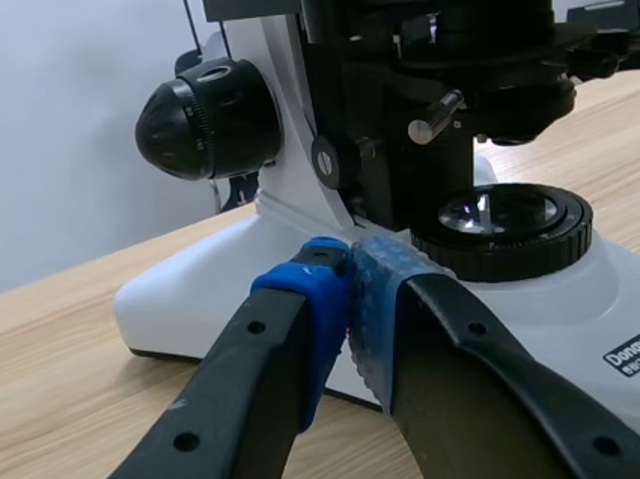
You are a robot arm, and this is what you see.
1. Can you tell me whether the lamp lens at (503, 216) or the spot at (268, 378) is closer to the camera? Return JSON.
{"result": "spot at (268, 378)"}
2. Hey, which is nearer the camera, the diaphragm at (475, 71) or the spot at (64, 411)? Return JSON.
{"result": "diaphragm at (475, 71)"}
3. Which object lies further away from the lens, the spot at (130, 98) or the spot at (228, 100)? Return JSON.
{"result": "spot at (130, 98)"}
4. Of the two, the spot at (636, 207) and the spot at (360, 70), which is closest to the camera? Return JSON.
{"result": "spot at (360, 70)"}
